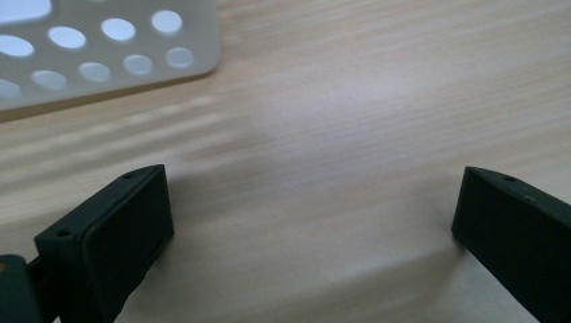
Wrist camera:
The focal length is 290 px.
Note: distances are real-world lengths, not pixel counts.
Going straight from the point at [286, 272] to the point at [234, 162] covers 4.3 cm.
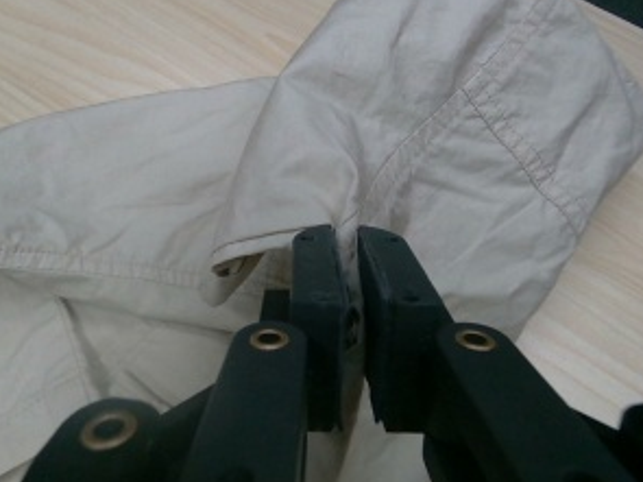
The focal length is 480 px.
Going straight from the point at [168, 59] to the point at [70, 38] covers 5.2 cm.
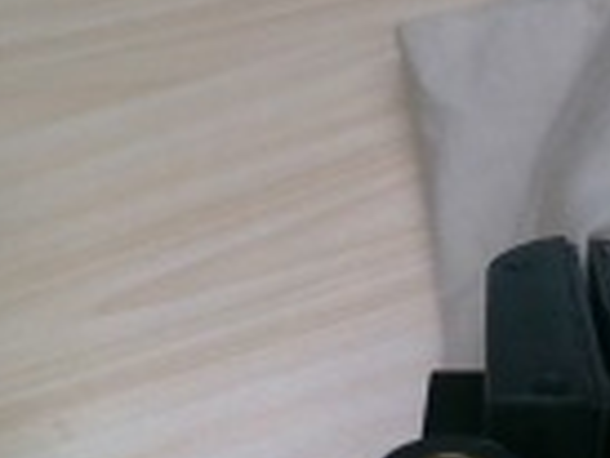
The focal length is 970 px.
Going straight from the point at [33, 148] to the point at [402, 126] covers 9.0 cm.
